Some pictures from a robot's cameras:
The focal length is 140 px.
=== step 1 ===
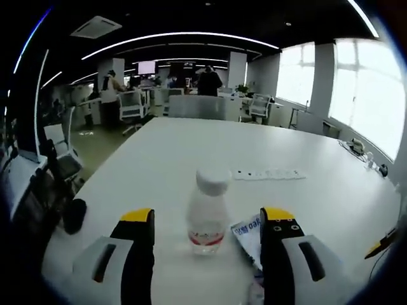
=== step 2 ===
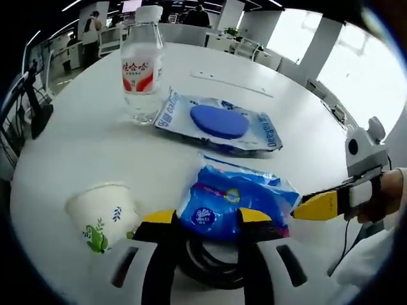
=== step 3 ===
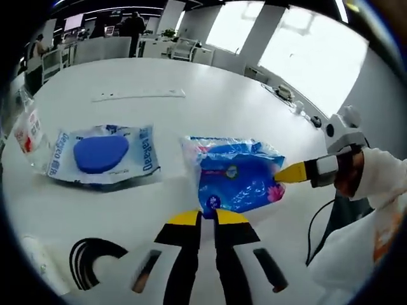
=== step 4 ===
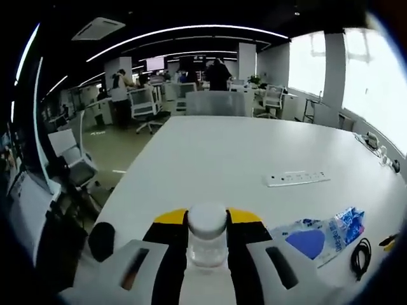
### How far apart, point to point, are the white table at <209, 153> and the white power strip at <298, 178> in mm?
322 millimeters

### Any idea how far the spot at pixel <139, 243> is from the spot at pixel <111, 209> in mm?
307 millimeters

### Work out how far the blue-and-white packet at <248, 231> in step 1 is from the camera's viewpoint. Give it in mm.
217 millimeters

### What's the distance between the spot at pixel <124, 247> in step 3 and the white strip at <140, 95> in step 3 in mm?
362 millimeters

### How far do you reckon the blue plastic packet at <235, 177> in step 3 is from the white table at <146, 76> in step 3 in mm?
513 millimeters

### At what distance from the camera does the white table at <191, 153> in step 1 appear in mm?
492 millimeters

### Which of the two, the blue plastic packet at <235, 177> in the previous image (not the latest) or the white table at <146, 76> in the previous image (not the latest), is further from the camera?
the white table

